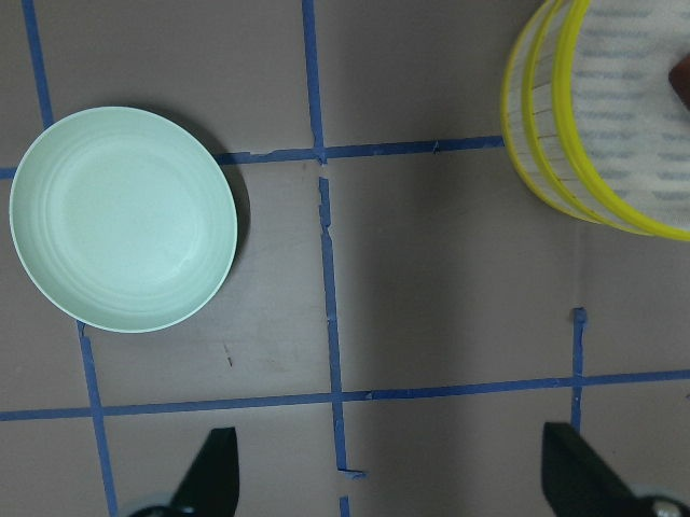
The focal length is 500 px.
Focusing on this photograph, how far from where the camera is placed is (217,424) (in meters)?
0.51

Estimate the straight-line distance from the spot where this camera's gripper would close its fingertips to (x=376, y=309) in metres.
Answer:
0.33

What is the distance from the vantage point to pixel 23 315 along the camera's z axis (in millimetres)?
482

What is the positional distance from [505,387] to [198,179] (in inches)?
14.13

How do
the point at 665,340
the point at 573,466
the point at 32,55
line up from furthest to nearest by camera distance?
1. the point at 665,340
2. the point at 32,55
3. the point at 573,466

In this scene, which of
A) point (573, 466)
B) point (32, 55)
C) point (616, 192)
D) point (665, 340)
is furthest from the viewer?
point (665, 340)

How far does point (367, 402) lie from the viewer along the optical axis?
1.657 ft

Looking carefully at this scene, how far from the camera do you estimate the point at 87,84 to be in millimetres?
443

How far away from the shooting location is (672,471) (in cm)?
52.4

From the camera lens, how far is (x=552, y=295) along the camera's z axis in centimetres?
48.6

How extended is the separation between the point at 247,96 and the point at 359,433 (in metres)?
0.35

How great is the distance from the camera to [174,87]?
1.458 ft

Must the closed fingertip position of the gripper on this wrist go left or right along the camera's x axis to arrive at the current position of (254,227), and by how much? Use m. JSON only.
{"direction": "left", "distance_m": 0.100}

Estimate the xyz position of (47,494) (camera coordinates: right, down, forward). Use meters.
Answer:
(-0.314, 0.246, 0.521)

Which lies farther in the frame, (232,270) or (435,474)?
(435,474)

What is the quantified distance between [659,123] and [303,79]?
0.29m

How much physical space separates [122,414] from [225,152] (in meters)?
0.28

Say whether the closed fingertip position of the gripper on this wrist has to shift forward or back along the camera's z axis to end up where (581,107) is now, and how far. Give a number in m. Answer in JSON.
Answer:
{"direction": "forward", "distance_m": 0.206}

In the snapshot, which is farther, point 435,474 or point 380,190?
point 435,474

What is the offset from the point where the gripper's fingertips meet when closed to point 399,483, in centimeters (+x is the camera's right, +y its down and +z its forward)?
(4.2, 17.6, 36.3)

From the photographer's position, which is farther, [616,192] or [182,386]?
[182,386]

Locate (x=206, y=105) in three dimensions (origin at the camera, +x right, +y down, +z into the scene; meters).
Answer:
(-0.127, -0.139, 0.448)

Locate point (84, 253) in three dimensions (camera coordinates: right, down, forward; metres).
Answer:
(-0.245, -0.006, 0.465)

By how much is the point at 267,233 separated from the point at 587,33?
304 mm

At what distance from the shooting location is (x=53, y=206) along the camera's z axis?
454mm

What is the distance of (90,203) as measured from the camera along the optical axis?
45.7cm

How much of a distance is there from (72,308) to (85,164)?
13.2 cm
